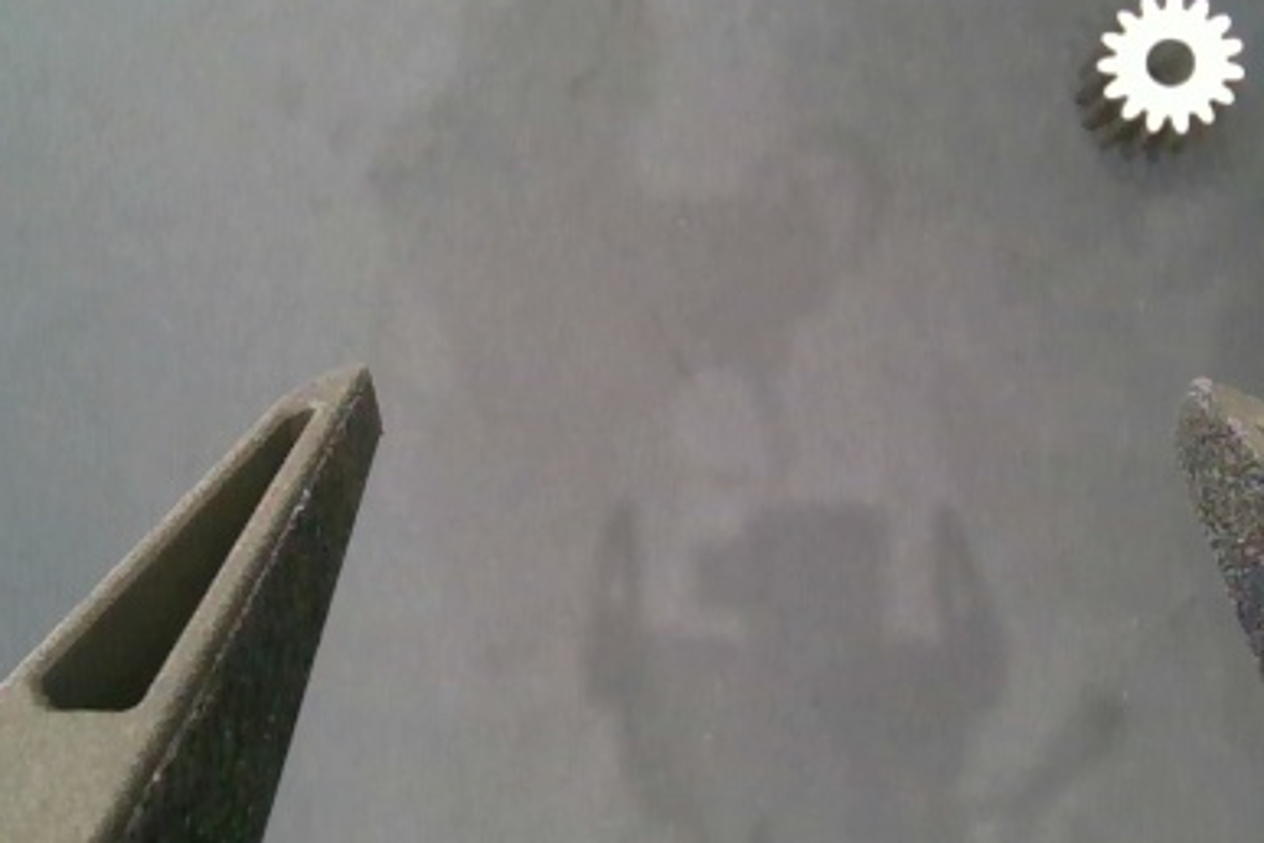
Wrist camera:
| the gear at 1157,83_width | 43 millimeters |
| camera range to the gear at 1157,83 | 330 millimeters |
